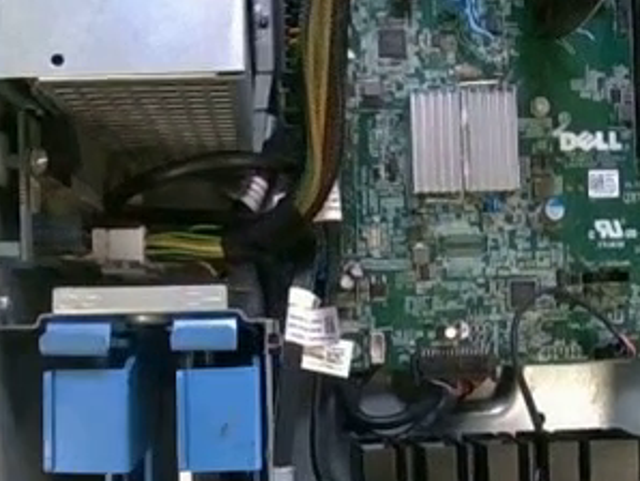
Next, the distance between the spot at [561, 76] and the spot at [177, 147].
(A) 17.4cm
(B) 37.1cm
(A) 17.4cm
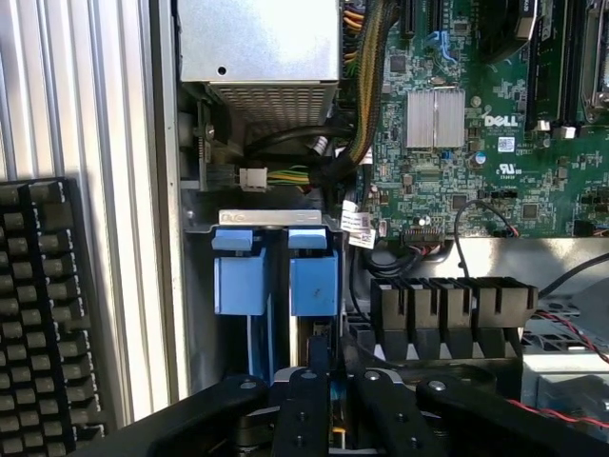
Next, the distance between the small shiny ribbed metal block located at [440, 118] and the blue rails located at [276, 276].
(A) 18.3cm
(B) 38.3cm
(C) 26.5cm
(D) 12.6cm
(A) 18.3cm
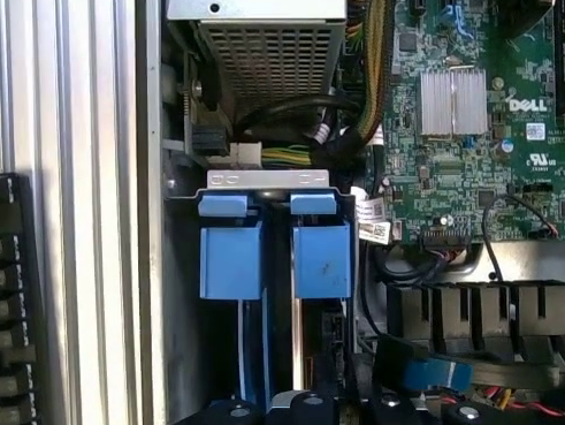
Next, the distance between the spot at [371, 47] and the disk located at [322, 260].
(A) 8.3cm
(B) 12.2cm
(B) 12.2cm
